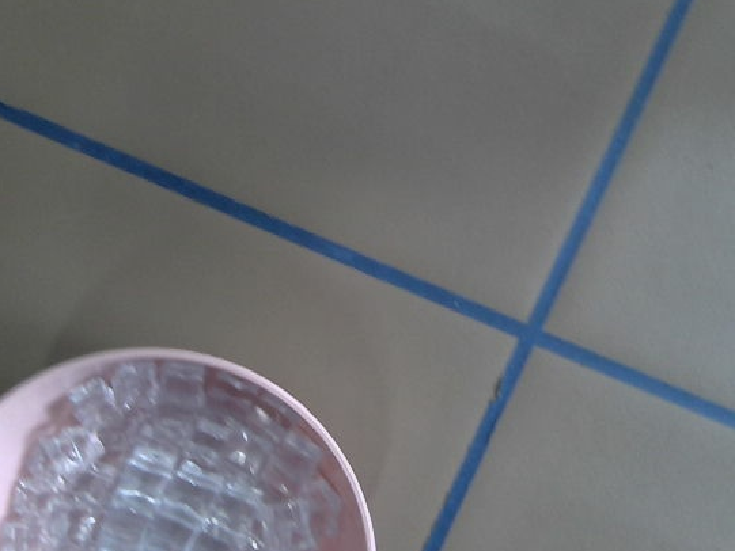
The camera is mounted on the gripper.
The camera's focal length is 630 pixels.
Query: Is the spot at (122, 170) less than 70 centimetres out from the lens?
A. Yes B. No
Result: A. Yes
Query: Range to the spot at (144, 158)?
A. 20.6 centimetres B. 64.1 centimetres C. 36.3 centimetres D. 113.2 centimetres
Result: C. 36.3 centimetres
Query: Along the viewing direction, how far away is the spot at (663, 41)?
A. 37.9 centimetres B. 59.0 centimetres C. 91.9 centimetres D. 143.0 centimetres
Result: A. 37.9 centimetres
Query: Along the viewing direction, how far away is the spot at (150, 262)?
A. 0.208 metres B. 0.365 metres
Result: B. 0.365 metres
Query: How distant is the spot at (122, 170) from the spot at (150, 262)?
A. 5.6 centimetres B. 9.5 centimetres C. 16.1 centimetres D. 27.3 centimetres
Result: A. 5.6 centimetres
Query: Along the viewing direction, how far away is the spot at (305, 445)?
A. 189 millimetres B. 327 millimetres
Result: B. 327 millimetres
